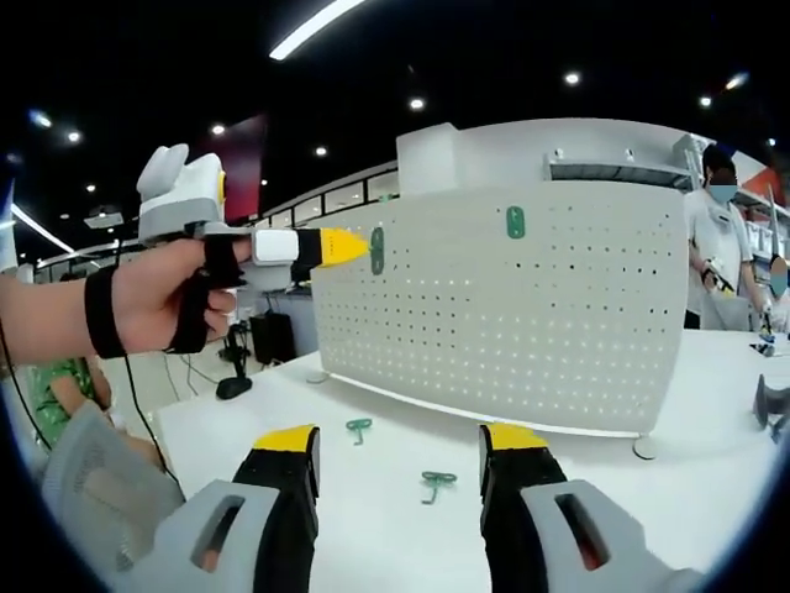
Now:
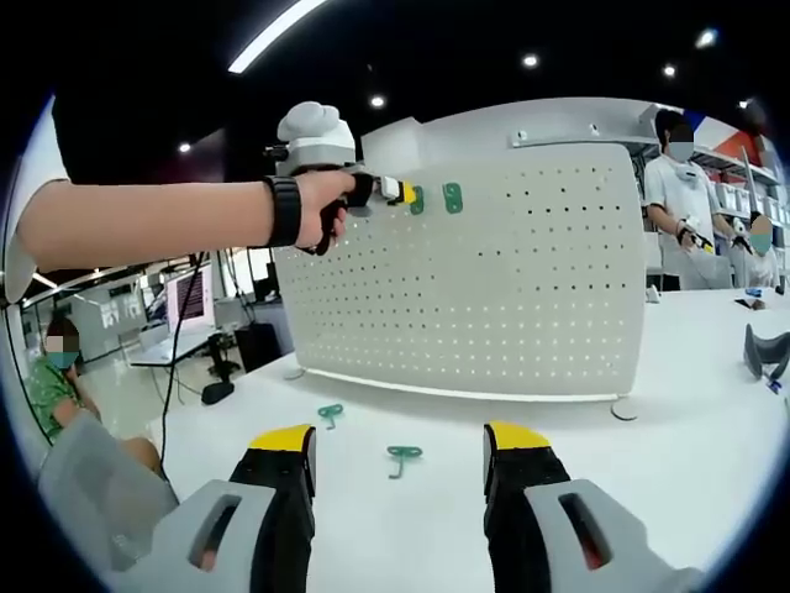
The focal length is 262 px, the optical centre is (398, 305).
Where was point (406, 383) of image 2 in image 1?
[426, 399]
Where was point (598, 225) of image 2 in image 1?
[635, 268]
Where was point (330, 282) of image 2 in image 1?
[360, 289]
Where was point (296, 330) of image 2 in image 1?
[323, 334]
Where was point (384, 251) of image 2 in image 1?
[419, 266]
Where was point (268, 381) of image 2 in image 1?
[289, 382]
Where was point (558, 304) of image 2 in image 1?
[588, 342]
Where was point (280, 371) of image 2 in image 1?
[303, 372]
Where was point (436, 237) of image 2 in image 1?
[476, 260]
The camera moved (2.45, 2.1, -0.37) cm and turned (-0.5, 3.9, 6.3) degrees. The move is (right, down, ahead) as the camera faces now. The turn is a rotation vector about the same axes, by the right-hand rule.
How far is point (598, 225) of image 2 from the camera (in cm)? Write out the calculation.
In image 1: (635, 268)
Lens distortion: too large to triangulate
Estimated depth: about 25.4 cm
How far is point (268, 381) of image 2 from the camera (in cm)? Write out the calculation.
In image 1: (289, 382)
Lens distortion: too large to triangulate
Estimated depth: about 58.4 cm
